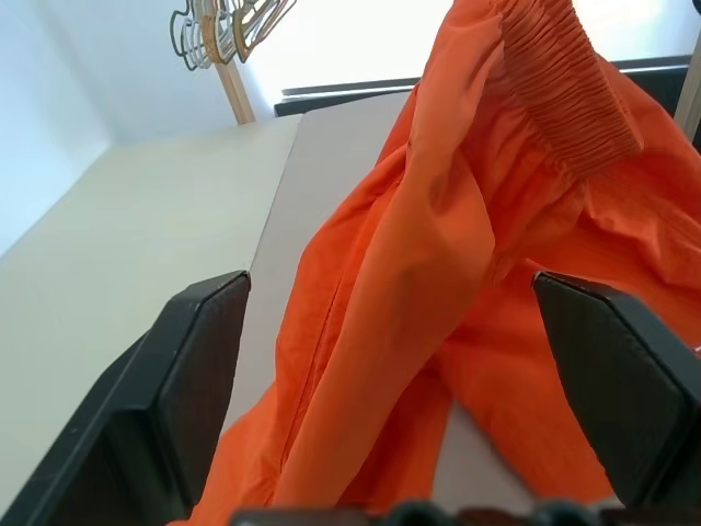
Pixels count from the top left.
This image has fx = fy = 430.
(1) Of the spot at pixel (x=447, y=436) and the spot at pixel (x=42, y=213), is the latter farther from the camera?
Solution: yep
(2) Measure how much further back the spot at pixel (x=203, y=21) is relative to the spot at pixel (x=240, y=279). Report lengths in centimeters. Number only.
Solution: 51.6
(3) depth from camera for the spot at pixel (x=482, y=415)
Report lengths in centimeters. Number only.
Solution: 25.0
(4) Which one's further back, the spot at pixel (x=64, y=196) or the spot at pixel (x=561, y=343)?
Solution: spot at pixel (x=64, y=196)
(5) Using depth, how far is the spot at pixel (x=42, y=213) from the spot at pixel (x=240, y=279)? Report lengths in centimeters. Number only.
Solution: 73.6
